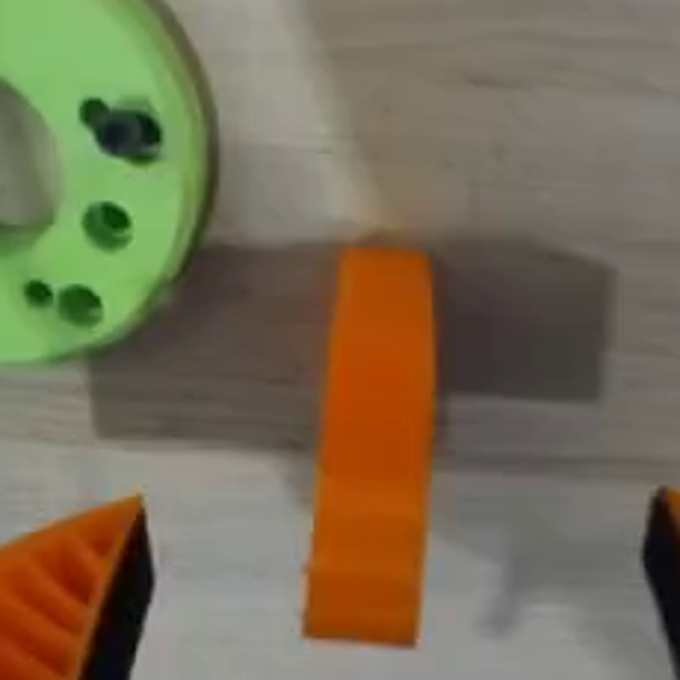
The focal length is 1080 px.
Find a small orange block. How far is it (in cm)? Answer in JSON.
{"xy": [382, 374], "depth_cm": 19.4}
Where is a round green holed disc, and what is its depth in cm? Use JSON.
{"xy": [1, 294], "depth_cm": 22.4}
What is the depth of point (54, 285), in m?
0.22
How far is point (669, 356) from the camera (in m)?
0.25
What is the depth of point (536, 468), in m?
0.27
